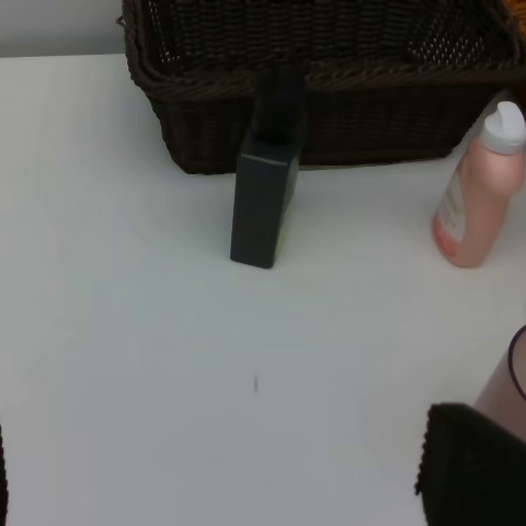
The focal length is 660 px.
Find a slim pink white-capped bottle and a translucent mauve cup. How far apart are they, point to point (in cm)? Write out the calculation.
Slim pink white-capped bottle: pixel (489, 175), depth: about 42.5 cm
Translucent mauve cup: pixel (509, 400), depth: about 32.9 cm
Offset in the image plane: about 12.6 cm
Depth offset = 42.5 - 32.9 = 9.6 cm
Distance = sqrt(offset in the image plane^2 + depth offset^2) = sqrt(12.6^2 + 9.6^2) = 15.8 cm
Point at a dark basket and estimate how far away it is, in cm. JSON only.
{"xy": [403, 71], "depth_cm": 47.2}
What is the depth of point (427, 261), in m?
0.492
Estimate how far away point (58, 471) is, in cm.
38.5
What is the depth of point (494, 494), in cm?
9.3
